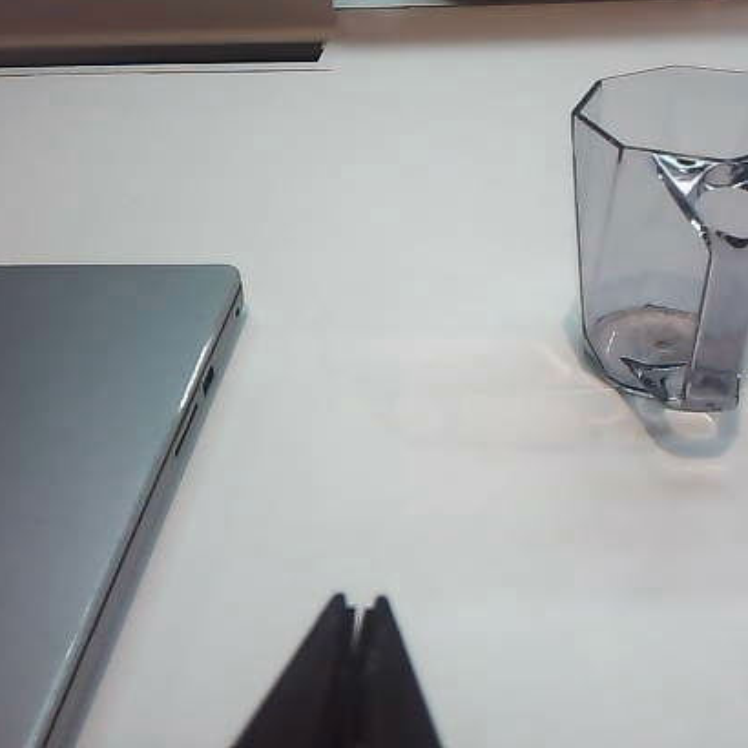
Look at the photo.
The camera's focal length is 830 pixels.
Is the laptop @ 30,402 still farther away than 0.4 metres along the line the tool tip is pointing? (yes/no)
no
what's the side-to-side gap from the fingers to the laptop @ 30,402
left: 0.14 metres
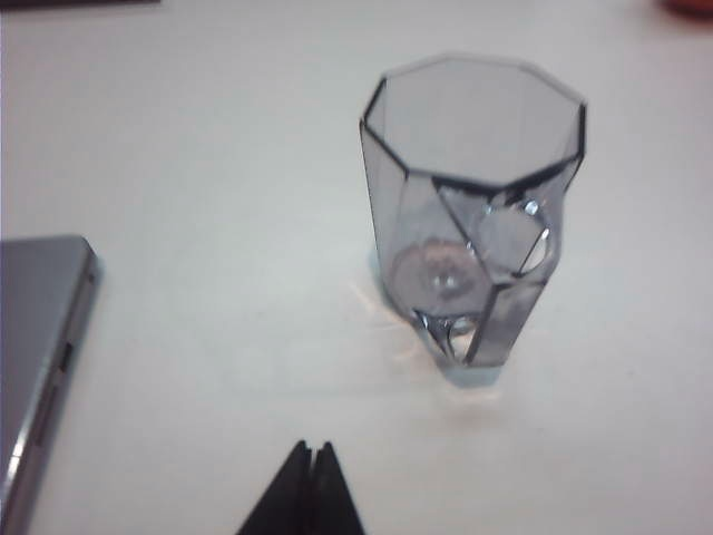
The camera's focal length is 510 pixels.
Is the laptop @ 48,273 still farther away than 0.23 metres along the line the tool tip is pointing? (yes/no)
no
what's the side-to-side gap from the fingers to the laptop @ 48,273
left: 0.14 metres
